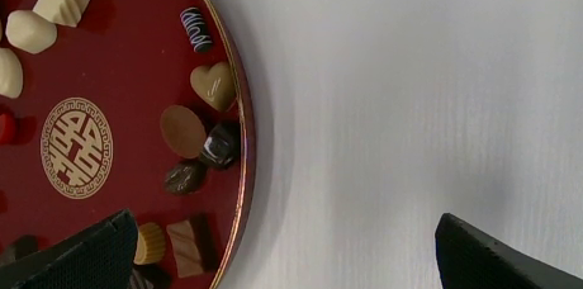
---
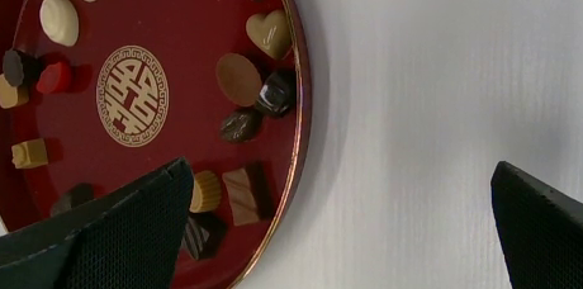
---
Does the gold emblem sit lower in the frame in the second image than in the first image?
no
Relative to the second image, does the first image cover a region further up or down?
up
